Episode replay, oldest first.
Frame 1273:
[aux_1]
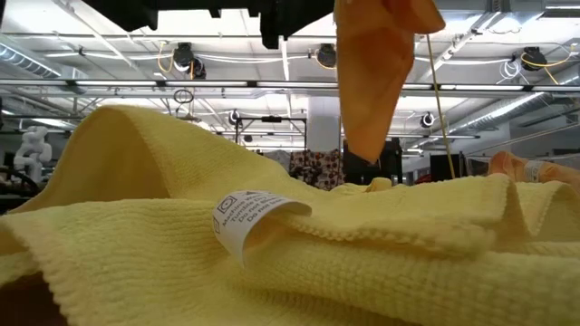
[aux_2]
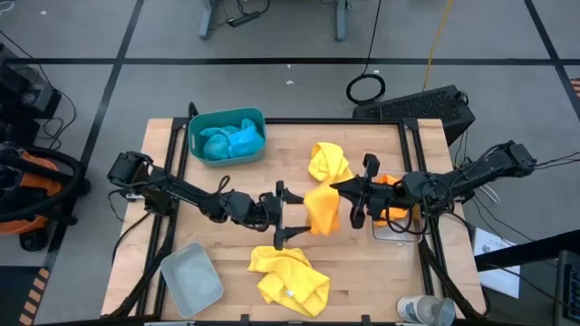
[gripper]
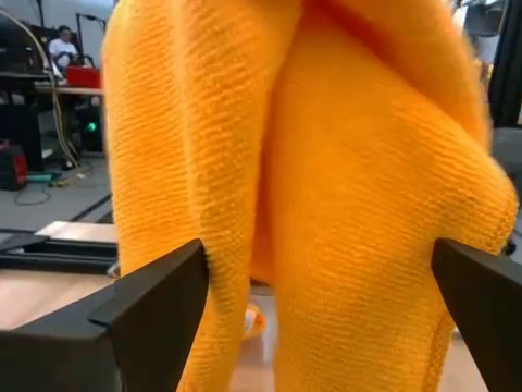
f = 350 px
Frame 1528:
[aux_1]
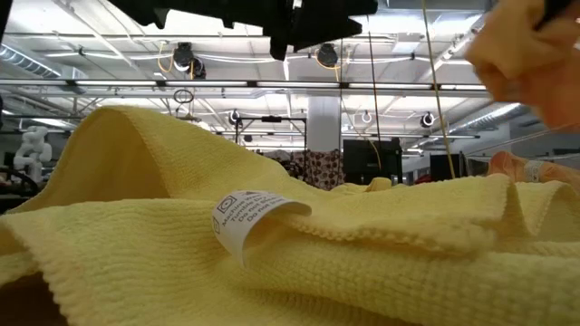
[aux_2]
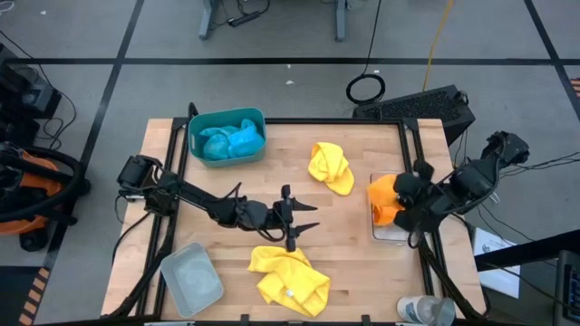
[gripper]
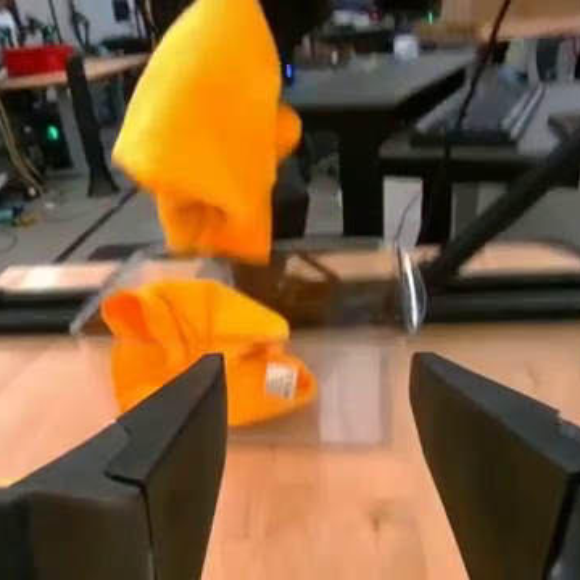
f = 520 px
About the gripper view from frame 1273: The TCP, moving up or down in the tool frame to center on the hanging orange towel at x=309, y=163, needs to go 3 cm up.
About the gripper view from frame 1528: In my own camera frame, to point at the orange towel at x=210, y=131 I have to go up.
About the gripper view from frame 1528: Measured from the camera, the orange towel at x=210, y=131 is 27 cm away.
